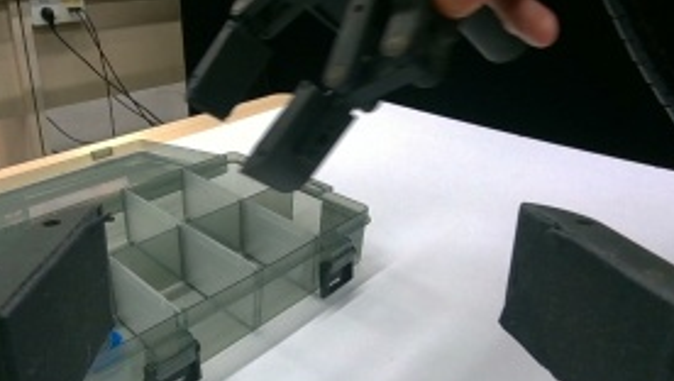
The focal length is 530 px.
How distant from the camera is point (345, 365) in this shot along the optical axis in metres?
0.267

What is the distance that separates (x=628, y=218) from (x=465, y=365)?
251 mm

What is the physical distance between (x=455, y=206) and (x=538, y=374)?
0.615ft

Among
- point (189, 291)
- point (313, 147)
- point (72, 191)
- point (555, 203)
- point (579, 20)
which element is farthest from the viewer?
point (579, 20)

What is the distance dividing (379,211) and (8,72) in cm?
77.7

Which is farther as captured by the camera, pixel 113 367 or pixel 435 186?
pixel 435 186

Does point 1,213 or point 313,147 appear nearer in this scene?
point 313,147

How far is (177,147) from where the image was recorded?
45.4cm

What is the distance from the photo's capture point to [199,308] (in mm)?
234

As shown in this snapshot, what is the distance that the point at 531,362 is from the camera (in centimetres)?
28.3

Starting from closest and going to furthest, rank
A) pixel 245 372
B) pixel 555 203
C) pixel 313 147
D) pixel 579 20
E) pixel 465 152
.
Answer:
pixel 313 147, pixel 245 372, pixel 555 203, pixel 465 152, pixel 579 20

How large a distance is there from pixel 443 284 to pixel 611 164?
311mm

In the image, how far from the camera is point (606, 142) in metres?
0.743

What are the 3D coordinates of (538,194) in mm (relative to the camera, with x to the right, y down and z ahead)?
(170, 3, 483)

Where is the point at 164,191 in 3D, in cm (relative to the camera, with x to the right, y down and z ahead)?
(-12.1, 0.1, 35.8)

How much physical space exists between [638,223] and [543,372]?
0.225 meters

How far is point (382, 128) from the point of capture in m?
0.623

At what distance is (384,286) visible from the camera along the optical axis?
1.089ft

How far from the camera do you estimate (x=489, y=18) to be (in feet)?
0.801

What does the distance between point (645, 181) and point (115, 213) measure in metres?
0.469

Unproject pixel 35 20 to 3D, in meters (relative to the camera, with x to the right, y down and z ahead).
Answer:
(-0.534, -0.302, 0.871)

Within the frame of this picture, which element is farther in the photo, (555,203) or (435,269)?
(555,203)

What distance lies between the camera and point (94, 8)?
95.5 cm
